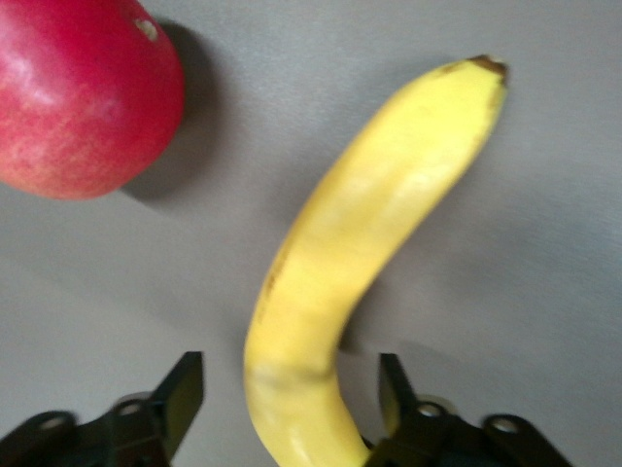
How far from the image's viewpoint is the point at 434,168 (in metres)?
0.119

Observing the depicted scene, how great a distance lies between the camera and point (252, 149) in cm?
16.3

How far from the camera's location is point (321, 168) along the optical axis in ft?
0.522

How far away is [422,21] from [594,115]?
71 millimetres

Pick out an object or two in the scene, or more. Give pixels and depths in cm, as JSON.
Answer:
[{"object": "banana", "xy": [359, 242], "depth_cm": 12.7}]

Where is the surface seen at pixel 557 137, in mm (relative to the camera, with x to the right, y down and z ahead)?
(90, -37, 139)

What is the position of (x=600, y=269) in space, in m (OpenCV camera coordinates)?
(0.112, 0.013, 0.146)

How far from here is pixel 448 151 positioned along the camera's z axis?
117mm

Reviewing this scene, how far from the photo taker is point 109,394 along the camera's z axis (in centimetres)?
21.1

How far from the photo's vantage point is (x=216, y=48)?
0.156m

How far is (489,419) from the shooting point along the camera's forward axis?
0.105m

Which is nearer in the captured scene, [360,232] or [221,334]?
[360,232]

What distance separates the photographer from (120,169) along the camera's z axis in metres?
0.128

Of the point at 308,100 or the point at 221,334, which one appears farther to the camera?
the point at 221,334

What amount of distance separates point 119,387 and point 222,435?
0.064 m

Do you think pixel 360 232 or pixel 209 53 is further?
pixel 209 53

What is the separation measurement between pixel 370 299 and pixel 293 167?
0.219ft
